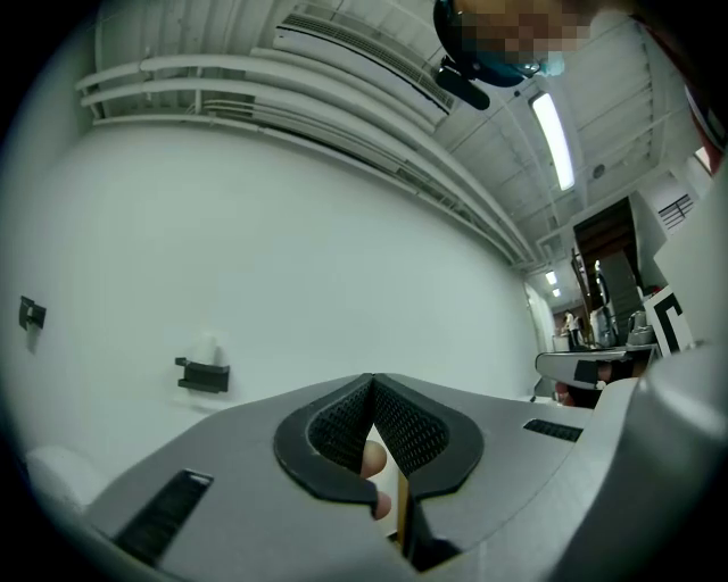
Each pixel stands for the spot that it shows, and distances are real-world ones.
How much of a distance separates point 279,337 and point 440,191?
176.0cm

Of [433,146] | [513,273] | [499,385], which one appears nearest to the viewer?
[433,146]

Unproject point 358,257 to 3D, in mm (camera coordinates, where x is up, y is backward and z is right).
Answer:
(164, -921, -51)

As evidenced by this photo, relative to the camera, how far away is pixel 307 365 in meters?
0.60

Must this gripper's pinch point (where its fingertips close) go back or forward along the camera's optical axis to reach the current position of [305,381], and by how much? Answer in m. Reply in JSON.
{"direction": "forward", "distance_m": 0.464}

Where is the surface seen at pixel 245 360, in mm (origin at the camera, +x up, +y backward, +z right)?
(-257, -497, -430)

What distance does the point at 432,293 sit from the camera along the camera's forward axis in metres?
1.13

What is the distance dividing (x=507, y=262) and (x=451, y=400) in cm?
329.8

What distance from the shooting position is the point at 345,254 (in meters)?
0.88

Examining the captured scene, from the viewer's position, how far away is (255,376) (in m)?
0.49

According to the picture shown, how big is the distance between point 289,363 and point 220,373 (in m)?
0.24

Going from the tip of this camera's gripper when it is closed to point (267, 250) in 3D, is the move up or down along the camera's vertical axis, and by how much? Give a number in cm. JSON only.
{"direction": "up", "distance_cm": 21.6}

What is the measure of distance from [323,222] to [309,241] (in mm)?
161

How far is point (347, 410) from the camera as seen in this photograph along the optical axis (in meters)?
0.08

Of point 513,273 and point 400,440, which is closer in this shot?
point 400,440

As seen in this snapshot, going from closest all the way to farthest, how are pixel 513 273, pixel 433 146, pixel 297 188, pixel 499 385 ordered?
pixel 297 188
pixel 433 146
pixel 499 385
pixel 513 273

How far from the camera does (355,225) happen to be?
99.7 centimetres

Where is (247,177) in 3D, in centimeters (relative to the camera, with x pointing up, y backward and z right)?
(60.7, -73.3, -66.6)

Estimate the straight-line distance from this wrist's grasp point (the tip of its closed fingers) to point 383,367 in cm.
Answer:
72.6

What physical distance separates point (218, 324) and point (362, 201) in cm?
108.1

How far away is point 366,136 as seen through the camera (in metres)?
1.03

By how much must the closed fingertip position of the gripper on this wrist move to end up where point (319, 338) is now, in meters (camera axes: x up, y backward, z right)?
(-0.152, -0.554, -0.207)

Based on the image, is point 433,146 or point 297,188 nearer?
point 297,188

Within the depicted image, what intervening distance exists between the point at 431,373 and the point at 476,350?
1.889ft

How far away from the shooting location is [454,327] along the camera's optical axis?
112.7 centimetres

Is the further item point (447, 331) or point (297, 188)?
point (447, 331)

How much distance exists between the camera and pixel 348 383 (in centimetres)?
9.2
